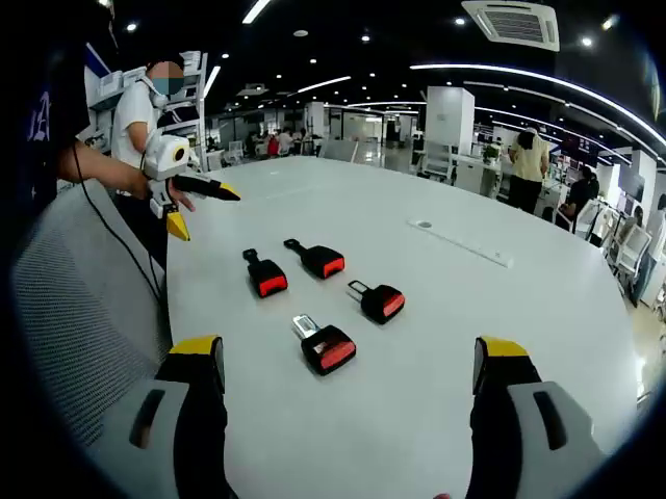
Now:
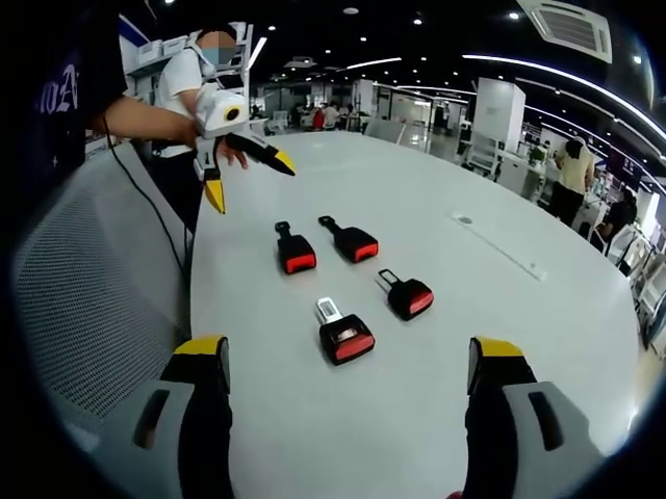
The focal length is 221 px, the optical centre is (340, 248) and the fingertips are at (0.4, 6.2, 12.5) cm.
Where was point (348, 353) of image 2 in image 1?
[332, 362]
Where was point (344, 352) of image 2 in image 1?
[329, 361]
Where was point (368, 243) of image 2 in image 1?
[334, 259]
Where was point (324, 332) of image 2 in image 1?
[305, 345]
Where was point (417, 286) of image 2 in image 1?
[387, 290]
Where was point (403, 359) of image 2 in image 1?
[386, 360]
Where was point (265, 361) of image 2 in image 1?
[253, 381]
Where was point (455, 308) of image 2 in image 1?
[427, 306]
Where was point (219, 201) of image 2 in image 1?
[182, 229]
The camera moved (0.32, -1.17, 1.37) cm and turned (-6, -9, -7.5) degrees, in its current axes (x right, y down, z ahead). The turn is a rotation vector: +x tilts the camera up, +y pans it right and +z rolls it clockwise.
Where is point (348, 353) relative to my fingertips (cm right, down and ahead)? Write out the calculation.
Match in image 1: (332, 362)
Lens distortion: small
Without the rotation = (332, 362) rotated by (6, 9, 7.5) degrees = (354, 335)
Disparity in y = 335 - 353 = -18 px
Pixels from centre = 335 - 248 = 87 px
Depth = (focal length · move down - pixels from centre · move ahead) / disparity = (221 · (-1.17) - 87 · 1.37) / (-18) = (-258.57 - 119.19) / (-18) = -377.76 / (-18) = 21.0 cm
Right of the camera ≈ 0.8 cm
Down from the camera ≈ 11.0 cm
Offset = (right, down, depth) - fingertips = (0.8, 11.0, 21.0) - (0.4, 6.2, 12.5) = (0.4, 4.8, 8.5) cm
Between the fingers? no
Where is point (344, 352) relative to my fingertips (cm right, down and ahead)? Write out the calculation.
Match in image 1: (329, 361)
Lens distortion: too large to triangulate
Depth by eye ≈ 21.6 cm
Right of the camera ≈ 0.4 cm
Down from the camera ≈ 11.1 cm
Offset = (right, down, depth) - fingertips = (0.4, 11.1, 21.6) - (0.4, 6.2, 12.5) = (0.0, 4.9, 9.1) cm
Between the fingers? no
